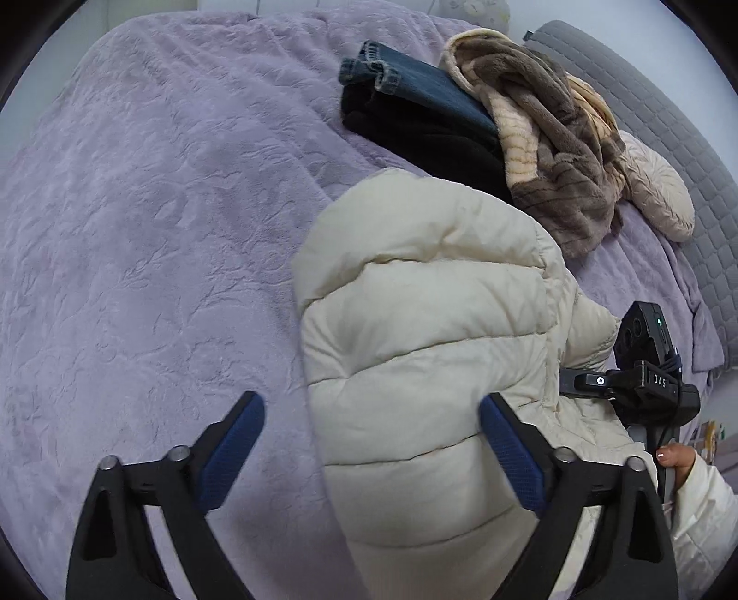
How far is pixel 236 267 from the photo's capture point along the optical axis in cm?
20.3

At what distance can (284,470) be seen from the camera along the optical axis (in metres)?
0.162

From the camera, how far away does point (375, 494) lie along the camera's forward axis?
111 millimetres

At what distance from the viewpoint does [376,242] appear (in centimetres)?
13.5

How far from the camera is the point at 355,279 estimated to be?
5.49 inches

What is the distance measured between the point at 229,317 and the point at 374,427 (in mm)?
135

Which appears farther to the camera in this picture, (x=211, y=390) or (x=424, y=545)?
(x=211, y=390)

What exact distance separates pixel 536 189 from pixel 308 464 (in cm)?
36.7

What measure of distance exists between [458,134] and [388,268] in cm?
28.1

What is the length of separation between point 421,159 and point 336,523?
0.378 m

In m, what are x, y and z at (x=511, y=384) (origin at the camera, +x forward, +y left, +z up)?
(0.126, -0.070, -0.034)

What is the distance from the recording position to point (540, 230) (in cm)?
16.4

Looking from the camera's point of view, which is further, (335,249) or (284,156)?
(284,156)

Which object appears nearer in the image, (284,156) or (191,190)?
(191,190)

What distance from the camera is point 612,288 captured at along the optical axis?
364 mm

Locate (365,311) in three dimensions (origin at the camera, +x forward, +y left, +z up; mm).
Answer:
(130, 2, 2)

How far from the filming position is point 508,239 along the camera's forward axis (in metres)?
0.144

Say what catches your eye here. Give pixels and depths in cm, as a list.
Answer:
- lilac bedspread (152,231): 19.3 cm
- cream puffer jacket (429,351): 12.0 cm
